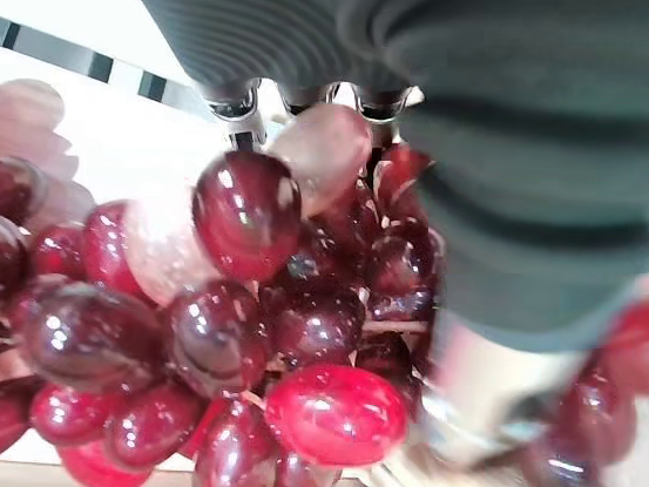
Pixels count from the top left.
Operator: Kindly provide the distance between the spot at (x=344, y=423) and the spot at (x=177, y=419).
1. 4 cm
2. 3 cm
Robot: 1
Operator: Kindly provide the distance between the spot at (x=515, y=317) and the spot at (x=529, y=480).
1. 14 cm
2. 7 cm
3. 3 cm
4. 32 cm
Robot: 2
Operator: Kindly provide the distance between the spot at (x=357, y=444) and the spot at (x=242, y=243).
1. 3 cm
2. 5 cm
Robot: 2
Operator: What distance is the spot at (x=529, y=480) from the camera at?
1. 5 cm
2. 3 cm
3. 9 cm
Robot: 3
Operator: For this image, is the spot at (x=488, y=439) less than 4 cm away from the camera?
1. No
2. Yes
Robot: 1
